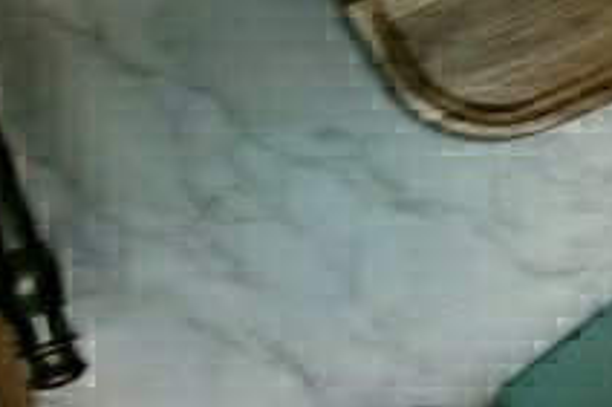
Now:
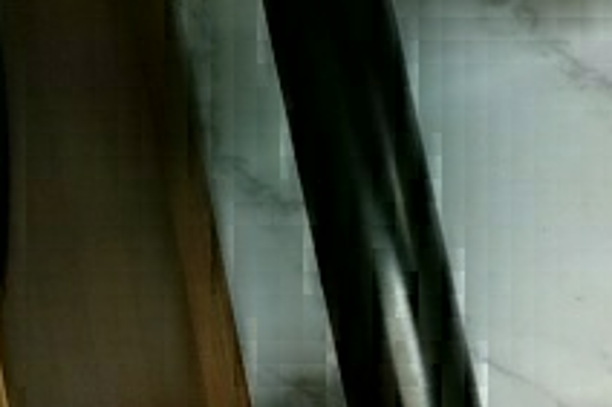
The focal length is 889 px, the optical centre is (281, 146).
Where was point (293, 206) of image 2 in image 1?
out of view
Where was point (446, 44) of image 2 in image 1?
[64, 57]
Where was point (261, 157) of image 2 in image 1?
out of view
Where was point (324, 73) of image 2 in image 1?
out of view
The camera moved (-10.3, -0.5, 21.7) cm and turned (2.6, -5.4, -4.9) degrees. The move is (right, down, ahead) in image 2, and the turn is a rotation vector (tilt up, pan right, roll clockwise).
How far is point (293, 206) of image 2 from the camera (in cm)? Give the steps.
Match in image 1: out of view, so can't triangulate
Depth ≈ 23.0 cm
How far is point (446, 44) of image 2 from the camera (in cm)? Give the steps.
Match in image 1: (64, 57)
Lens distortion: small
Corrected for the turn = (64, 57) rotated by (-2.6, 5.4, 4.9) degrees = (158, 85)
Disparity in x = 158 - 446 = -288 px
Pixels from centre = 158 - 281 = -123 px
Depth = (focal length × move right - pixels from centre × move ahead) / disparity = (889 × (-10.3) - (-123) × 21.7) / (-288) = (-9156.7 - (-2669.1)) / (-288) = -6487.6 / (-288) = 22.5 cm
